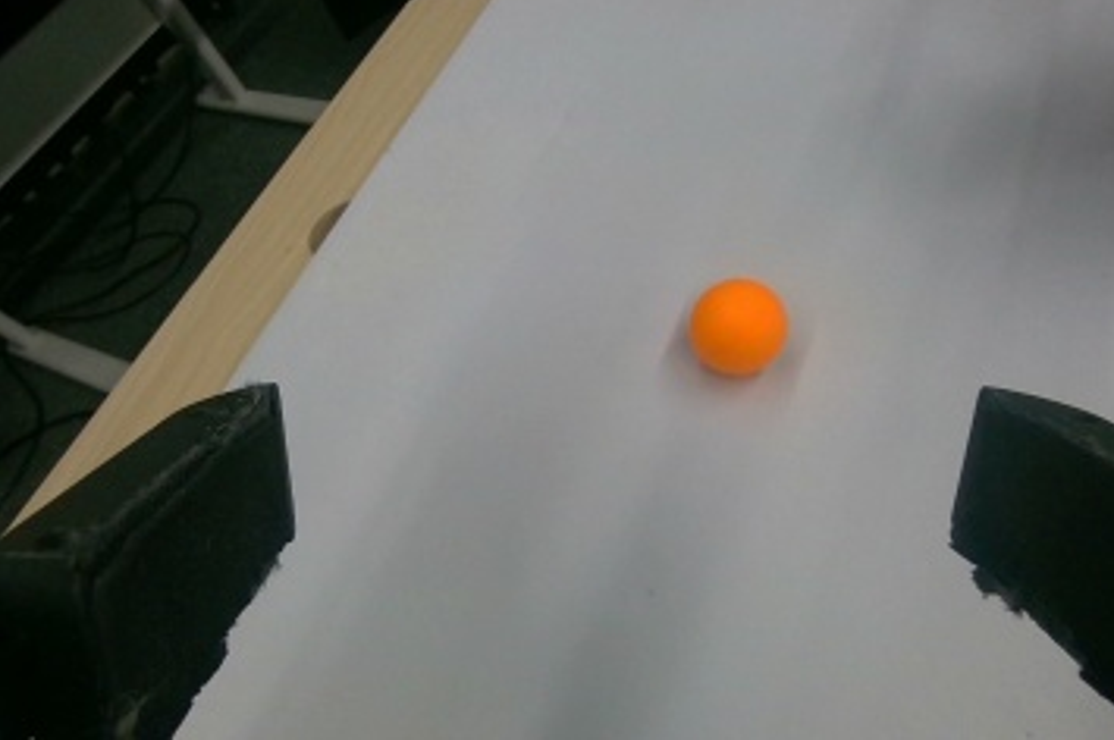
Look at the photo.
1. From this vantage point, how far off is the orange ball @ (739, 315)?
27.1 centimetres
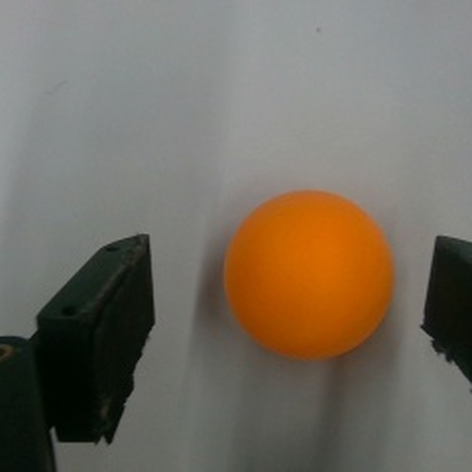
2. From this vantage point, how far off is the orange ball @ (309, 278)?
8.7 centimetres
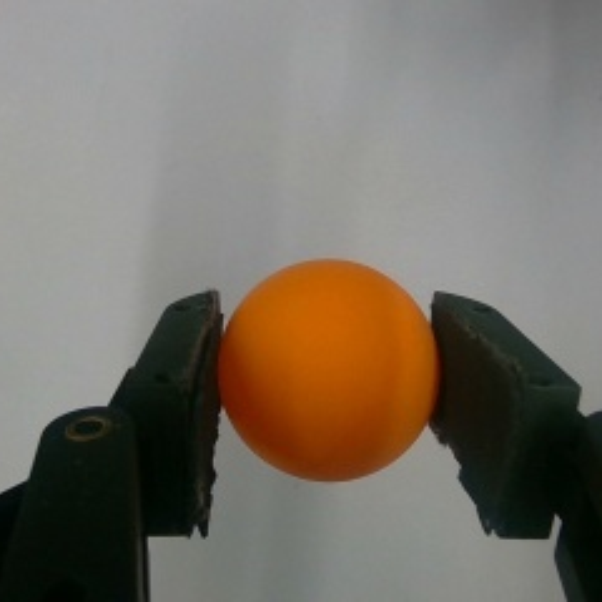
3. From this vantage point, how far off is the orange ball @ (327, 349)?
7.6 centimetres
